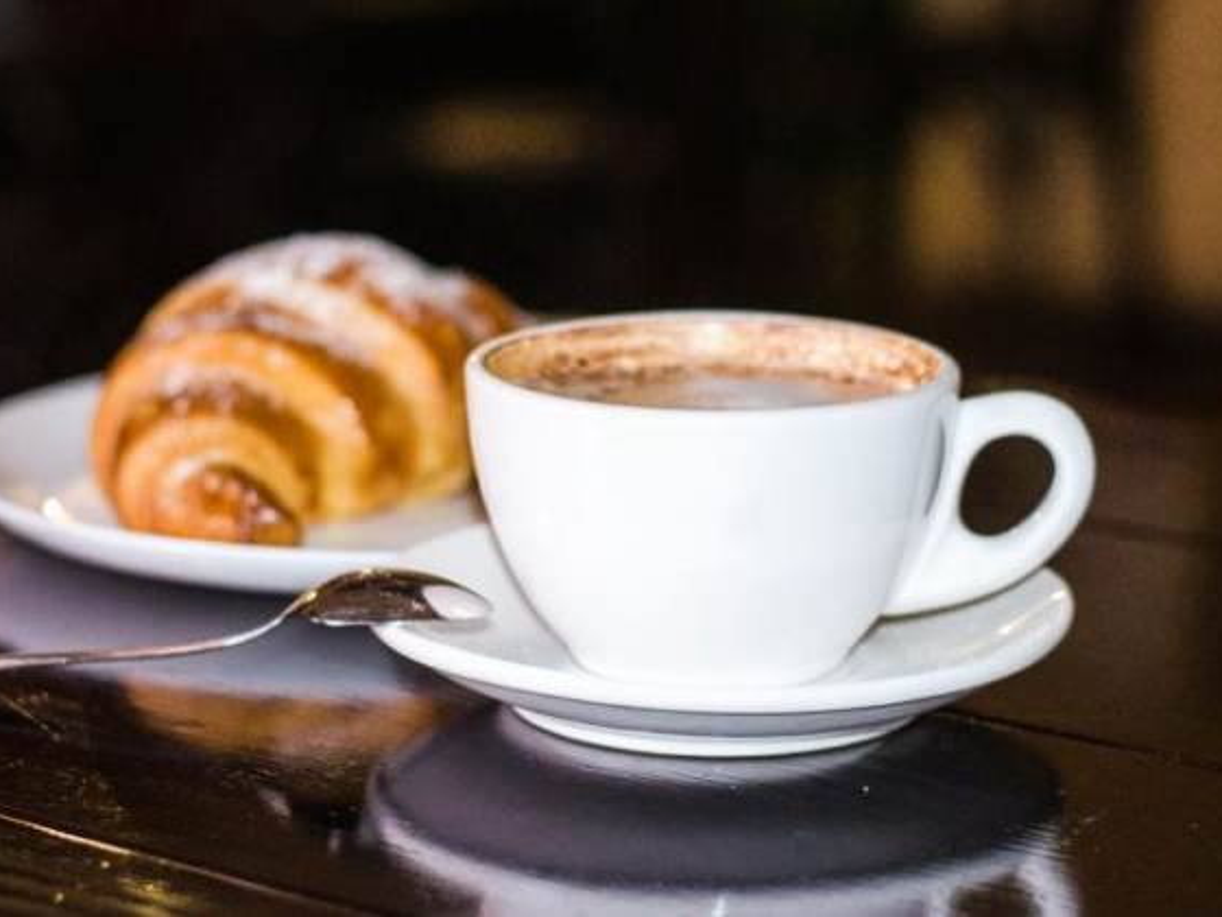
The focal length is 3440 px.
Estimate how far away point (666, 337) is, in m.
0.756
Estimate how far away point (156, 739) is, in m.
0.718
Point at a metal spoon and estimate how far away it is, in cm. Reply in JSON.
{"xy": [310, 605], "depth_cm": 73.1}
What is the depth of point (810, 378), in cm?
74.3
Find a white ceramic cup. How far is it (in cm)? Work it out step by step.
Pixel: (753, 509)
Edges: (492, 522), (1089, 496)
Span in the image = √((1089 − 492)² + (522 − 496)²) = 598 px
Real span ≈ 12.1 cm
Depth = focal length × real span / span in the image = 3440 × 12.1 / 598 = 69.6 cm
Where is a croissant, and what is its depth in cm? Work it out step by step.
Pixel: (293, 391)
Edges: (92, 466), (511, 308)
Span in the image = √((511 − 92)² + (466 − 308)²) = 448 px
Real span ≈ 12.4 cm
Depth = focal length × real span / span in the image = 3440 × 12.4 / 448 = 95.2 cm
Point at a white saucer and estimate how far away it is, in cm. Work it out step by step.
Pixel: (725, 715)
Edges: (385, 642), (1033, 662)
Span in the image = √((1033 − 385)² + (662 − 642)²) = 648 px
Real span ≈ 13.2 cm
Depth = focal length × real span / span in the image = 3440 × 13.2 / 648 = 70.1 cm
